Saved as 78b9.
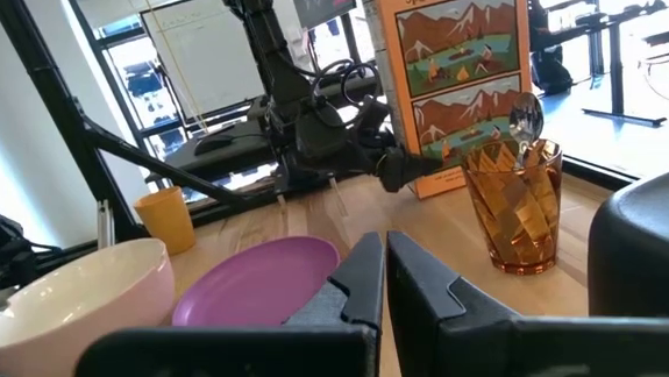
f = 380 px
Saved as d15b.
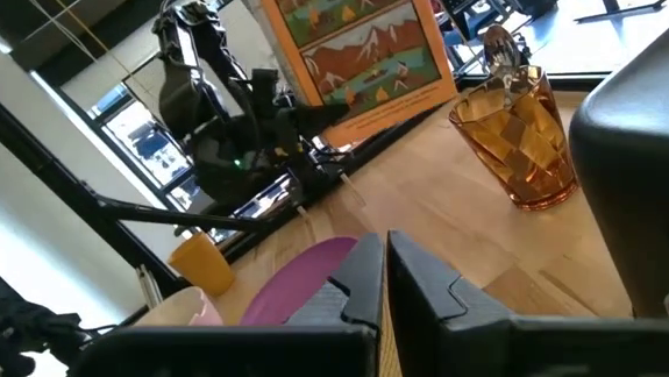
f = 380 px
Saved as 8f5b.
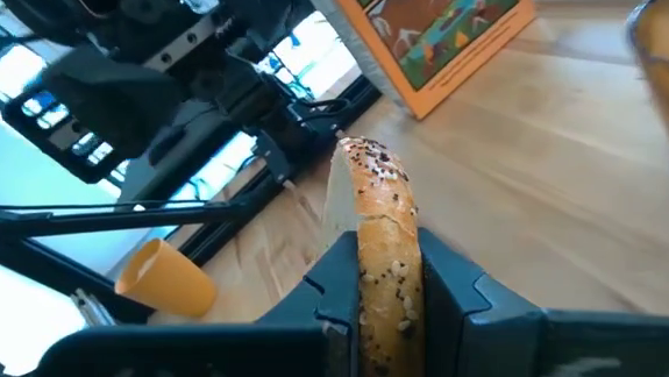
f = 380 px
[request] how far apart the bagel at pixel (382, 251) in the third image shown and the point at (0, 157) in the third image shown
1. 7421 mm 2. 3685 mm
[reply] 2
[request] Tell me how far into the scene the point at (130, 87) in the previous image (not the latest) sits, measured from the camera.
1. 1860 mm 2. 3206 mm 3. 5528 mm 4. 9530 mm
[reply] 2
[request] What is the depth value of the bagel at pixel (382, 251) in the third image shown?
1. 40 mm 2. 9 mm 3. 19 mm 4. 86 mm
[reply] 4
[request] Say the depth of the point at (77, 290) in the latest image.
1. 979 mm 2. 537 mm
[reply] 2
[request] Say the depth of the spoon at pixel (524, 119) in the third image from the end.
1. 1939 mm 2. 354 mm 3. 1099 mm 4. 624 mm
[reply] 2
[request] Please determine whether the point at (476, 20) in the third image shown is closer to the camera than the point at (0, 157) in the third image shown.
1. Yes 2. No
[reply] 1
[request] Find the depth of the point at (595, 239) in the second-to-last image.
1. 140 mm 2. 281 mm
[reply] 2
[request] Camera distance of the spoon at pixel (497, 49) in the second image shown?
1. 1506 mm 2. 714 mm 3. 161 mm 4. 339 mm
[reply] 4
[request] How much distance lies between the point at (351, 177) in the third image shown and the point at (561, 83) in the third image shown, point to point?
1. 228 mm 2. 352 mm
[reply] 2
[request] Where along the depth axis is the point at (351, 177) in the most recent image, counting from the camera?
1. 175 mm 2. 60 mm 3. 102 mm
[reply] 3
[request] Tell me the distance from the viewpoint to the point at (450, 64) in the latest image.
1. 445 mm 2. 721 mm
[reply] 1
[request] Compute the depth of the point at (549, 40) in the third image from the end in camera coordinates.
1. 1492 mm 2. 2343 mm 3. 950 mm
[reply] 2
